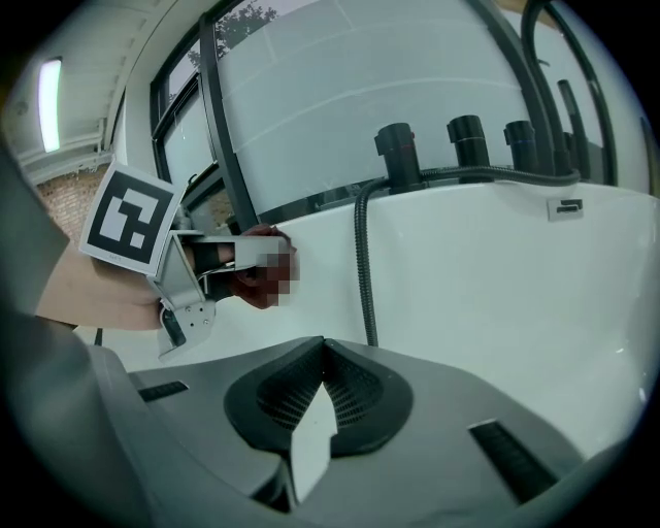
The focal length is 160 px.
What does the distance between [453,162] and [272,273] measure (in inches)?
29.72

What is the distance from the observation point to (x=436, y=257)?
0.149 m

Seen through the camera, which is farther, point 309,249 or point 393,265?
point 309,249

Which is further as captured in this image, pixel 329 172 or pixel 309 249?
pixel 329 172

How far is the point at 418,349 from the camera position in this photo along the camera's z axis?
18.1 centimetres

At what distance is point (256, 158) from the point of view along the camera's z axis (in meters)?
0.671

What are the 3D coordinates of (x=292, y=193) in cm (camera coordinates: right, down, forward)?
(-18.0, -34.3, 70.9)

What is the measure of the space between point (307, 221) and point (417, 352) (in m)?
0.228

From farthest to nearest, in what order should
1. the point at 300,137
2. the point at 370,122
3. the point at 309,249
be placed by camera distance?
the point at 300,137, the point at 370,122, the point at 309,249

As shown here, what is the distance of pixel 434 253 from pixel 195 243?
23.0 cm

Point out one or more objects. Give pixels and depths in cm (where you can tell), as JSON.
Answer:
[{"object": "tub wall", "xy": [485, 278]}, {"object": "black hose", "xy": [363, 268], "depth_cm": 16.0}]

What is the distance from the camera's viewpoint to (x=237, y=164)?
2.313ft

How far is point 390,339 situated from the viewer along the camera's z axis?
191mm

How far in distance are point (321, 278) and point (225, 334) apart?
12.43 inches

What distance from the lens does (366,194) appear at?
0.157 metres

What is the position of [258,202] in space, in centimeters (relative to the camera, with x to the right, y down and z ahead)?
(-39.0, -33.6, 78.1)

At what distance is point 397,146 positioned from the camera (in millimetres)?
146

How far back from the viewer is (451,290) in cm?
15.1
